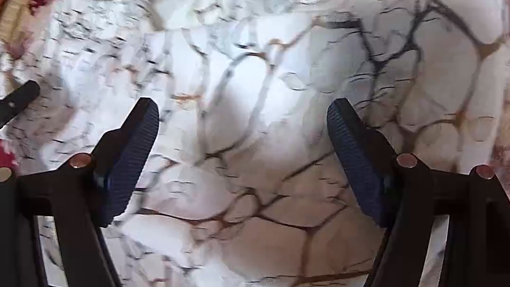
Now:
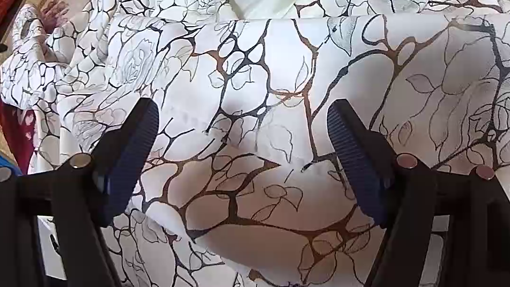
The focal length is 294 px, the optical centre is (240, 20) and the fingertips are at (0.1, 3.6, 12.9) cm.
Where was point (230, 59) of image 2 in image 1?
[143, 71]
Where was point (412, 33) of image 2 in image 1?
[276, 35]
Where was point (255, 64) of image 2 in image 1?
[161, 72]
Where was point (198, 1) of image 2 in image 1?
[126, 16]
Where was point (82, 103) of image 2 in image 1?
[44, 125]
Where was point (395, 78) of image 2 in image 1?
[270, 77]
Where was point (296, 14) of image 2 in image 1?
[196, 20]
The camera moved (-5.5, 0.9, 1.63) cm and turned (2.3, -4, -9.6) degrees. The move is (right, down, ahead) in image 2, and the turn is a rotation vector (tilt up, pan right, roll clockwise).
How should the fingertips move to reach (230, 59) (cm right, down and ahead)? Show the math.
Same point in image 1: (143, 71)
Lens distortion: too large to triangulate
Depth by eye ≈ 18.5 cm
Right of the camera = (x − centre x) × depth / focal length = (230 − 240) × 18.5 / 294 = -0.6 cm
Down from the camera = (y − centre y) × depth / focal length = (59 − 20) × 18.5 / 294 = 2.5 cm
From the fingertips = (right, down, depth) − fingertips = (-0.6, 2.5, 18.5) − (0.1, 3.6, 12.9) = (-0.7, -1.1, 5.6) cm
Would closing now pinch that exact spot? no
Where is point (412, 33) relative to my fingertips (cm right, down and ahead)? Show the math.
Same point in image 1: (276, 35)
Lens distortion: too large to triangulate
Depth by eye ≈ 12.1 cm
Right of the camera ≈ 8.1 cm
Down from the camera ≈ 0.6 cm
From the fingertips = (right, down, depth) − fingertips = (8.1, 0.6, 12.1) − (0.1, 3.6, 12.9) = (8.0, -3.0, -0.8) cm
Would closing now pinch that exact spot? no
